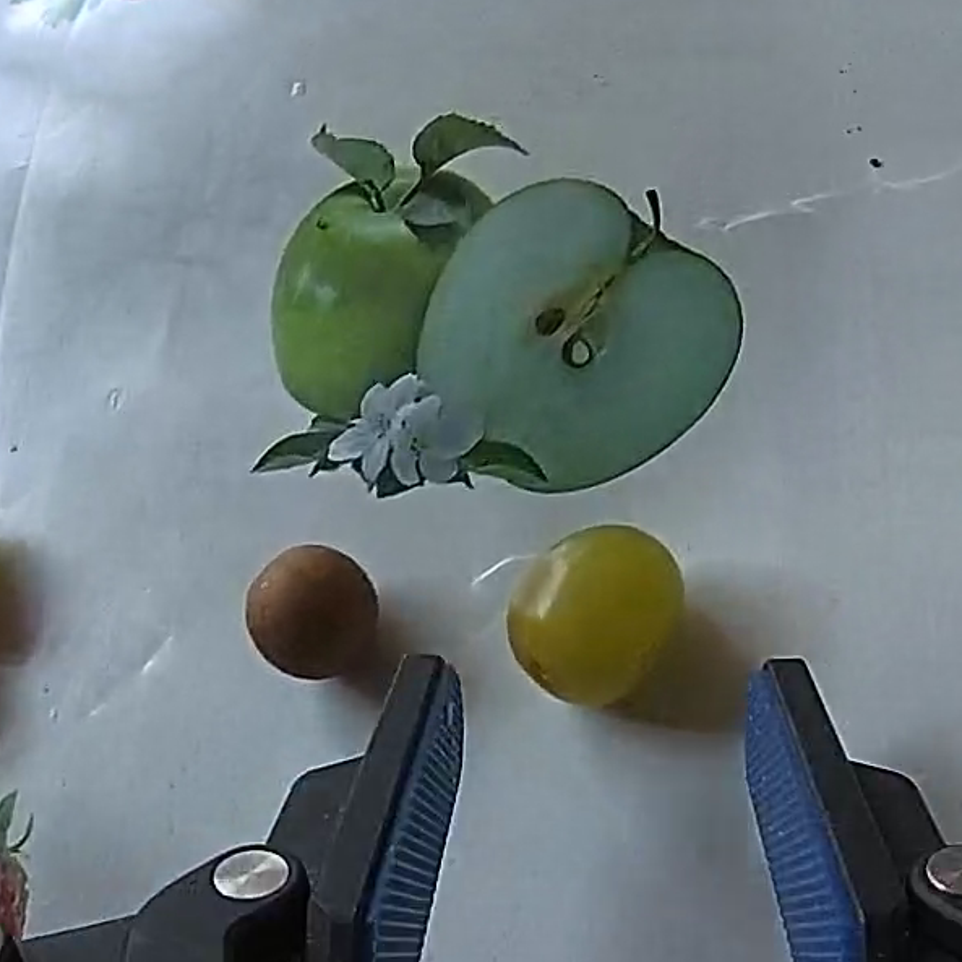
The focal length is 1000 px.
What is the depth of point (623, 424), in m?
0.168
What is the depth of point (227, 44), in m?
0.224
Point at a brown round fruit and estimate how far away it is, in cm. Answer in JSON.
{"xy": [312, 610], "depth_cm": 14.7}
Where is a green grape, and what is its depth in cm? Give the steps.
Pixel: (596, 614)
Edge pixels: (544, 690), (643, 531)
Apparent size = sqrt((643 - 544)**2 + (690 - 531)**2) = 187 px
Real size ~ 2.7 cm
Depth = focal length * real size / apparent size = 1000 * 2.7 / 187 = 14.4 cm
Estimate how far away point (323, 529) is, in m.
0.172
